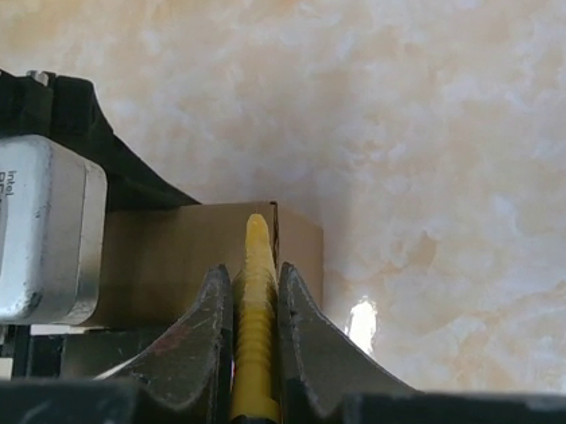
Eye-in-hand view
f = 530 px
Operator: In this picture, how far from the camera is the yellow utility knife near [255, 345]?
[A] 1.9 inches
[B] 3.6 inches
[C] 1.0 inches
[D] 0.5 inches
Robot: B
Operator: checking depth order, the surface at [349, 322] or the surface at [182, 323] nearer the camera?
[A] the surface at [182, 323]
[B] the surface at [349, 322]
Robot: A
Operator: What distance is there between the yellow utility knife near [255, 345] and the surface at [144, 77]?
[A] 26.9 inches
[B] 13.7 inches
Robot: B
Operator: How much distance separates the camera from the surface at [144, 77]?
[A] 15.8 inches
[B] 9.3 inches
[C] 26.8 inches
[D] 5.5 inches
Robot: A
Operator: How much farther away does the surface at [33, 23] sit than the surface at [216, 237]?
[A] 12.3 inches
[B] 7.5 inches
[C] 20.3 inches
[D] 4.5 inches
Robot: B
